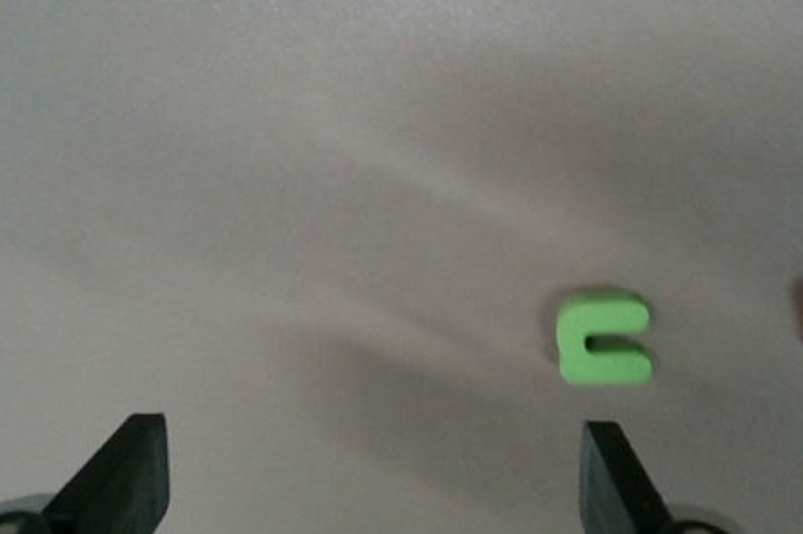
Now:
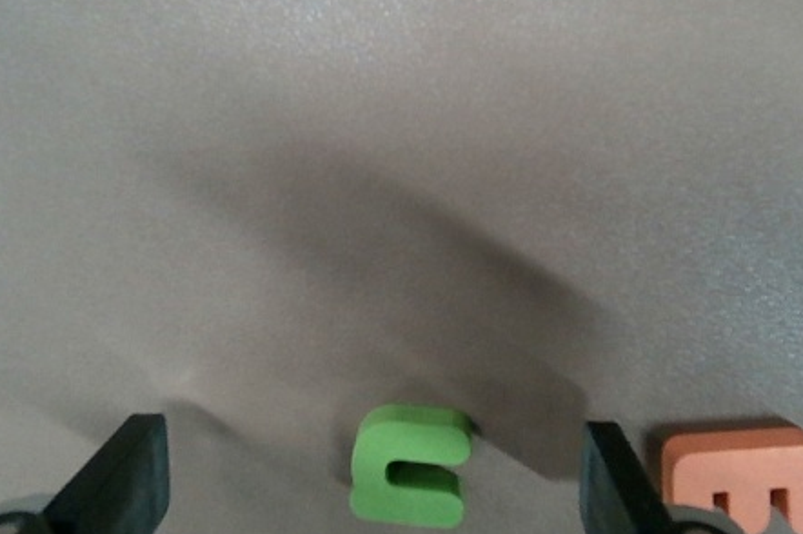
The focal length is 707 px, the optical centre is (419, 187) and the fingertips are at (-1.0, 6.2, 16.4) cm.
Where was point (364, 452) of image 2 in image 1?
[565, 331]
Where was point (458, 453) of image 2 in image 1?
[640, 323]
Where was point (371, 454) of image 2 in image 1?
[570, 332]
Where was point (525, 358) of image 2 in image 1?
[682, 240]
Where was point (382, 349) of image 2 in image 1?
[562, 251]
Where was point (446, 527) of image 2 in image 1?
[639, 385]
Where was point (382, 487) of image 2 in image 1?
[583, 357]
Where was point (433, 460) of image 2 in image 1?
[620, 331]
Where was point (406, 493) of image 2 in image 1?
[603, 359]
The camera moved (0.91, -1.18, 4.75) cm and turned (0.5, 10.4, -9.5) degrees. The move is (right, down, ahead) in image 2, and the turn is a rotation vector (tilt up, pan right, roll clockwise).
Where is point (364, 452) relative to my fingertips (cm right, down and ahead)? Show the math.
In image 1: (565, 331)
Lens distortion: small
Corrected for the turn = (565, 331) rotated by (-0.5, -10.4, 9.5) degrees = (410, 346)
Disparity in y = 346 − 452 = -106 px
Pixels from centre = 346 − 187 = 159 px
Depth = (focal length × move down − pixels from centre × move ahead) ÷ disparity = (707 × (-1.18) − 159 × 4.75) ÷ (-106) = (-834.26 − 755.25) ÷ (-106) = -1589.51 ÷ (-106) = 15.0 cm
Right of the camera = (x − centre x) × depth ÷ focal length = (364 − 419) × 15.0 ÷ 707 = -1.2 cm
Down from the camera = (y − centre y) × depth ÷ focal length = (452 − 187) × 15.0 ÷ 707 = 5.6 cm
From the fingertips = (right, down, depth) − fingertips = (-1.2, 5.6, 15.0) − (-1.0, 6.2, 16.4) = (-0.2, -0.6, -1.4) cm
Between the fingers? yes
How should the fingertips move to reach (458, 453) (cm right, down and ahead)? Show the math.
In image 1: (640, 323)
Lens distortion: small
Corrected for the turn = (640, 323) rotated by (-0.5, -10.4, 9.5) degrees = (481, 347)
Disparity in y = 347 − 453 = -106 px
Pixels from centre = 347 − 187 = 160 px
Depth = (focal length × move down − pixels from centre × move ahead) ÷ disparity = (707 × (-1.18) − 160 × 4.75) ÷ (-106) = (-834.26 − 760) ÷ (-106) = -1594.26 ÷ (-106) = 15.0 cm
Right of the camera = (x − centre x) × depth ÷ focal length = (458 − 419) × 15.0 ÷ 707 = 0.8 cm
Down from the camera = (y − centre y) × depth ÷ focal length = (453 − 187) × 15.0 ÷ 707 = 5.6 cm
From the fingertips = (right, down, depth) − fingertips = (0.8, 5.6, 15.0) − (-1.0, 6.2, 16.4) = (1.8, -0.6, -1.4) cm
Between the fingers? yes
